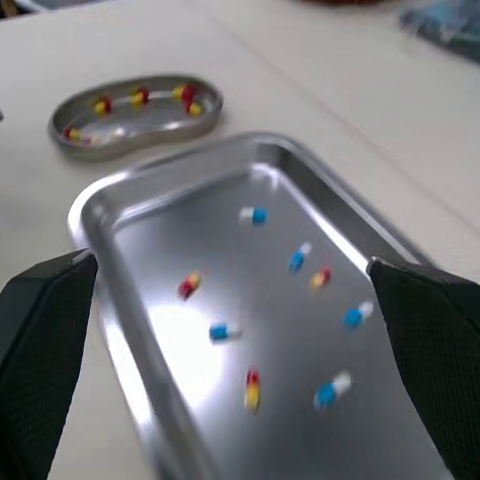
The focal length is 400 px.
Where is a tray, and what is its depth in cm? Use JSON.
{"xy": [106, 121], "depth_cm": 41.6}
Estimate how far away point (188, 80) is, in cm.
44.1
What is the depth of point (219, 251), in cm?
30.1
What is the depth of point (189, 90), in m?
0.438
